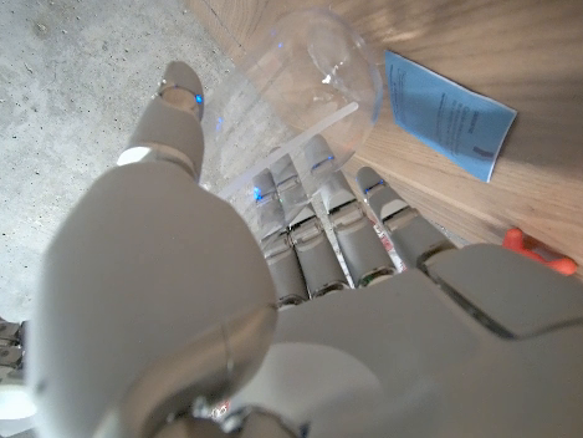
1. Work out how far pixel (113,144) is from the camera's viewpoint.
around 0.681 m
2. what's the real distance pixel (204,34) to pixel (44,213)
around 0.589 m
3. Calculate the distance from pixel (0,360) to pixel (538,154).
around 0.356 m
